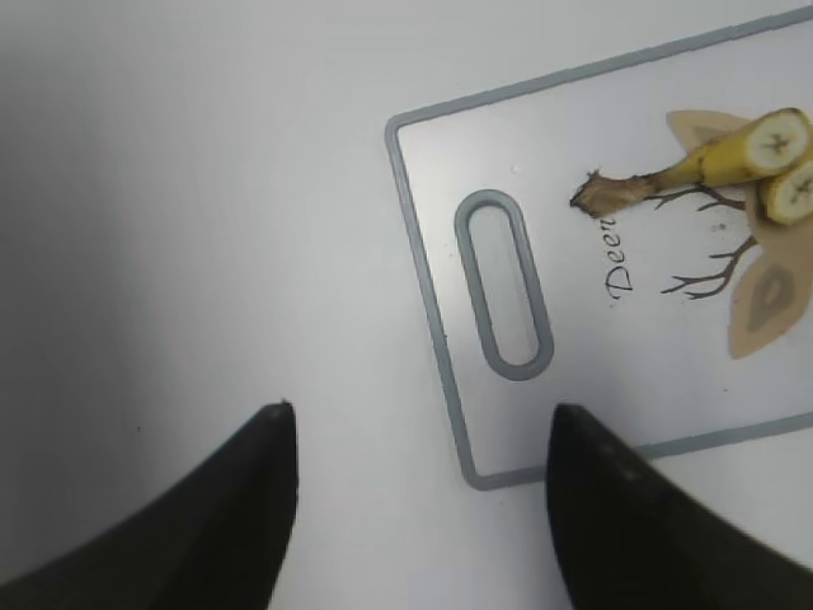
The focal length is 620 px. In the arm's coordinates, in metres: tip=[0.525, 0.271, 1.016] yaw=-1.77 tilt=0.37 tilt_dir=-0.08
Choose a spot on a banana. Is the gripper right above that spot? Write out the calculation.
Banana: pixel (757, 151)
Spot straight below the gripper: (434, 345)
Error right in the picture ≈ 0.162 m
Error up in the picture ≈ 0.103 m
Picture right, in the arm's axes = (cos(yaw), sin(yaw)) = (cos(-1.77), sin(-1.77)) = (-0.198, -0.980)
Picture up, in the arm's axes = (-sin(yaw), cos(yaw)) = (0.980, -0.198)
Move = error right × picture right + error up × picture up = 0.162 × (-0.198, -0.980) + 0.103 × (0.980, -0.198) = (0.069, -0.179) m
Goal = tip + move = (0.525, 0.271) + (0.069, -0.179) = (0.594, 0.092) m
Distance to move = √(0.069² + (-0.179)²) = 0.192 m
Lined up (within 0.02 m)? 0.192 ≥ 0.02, so no
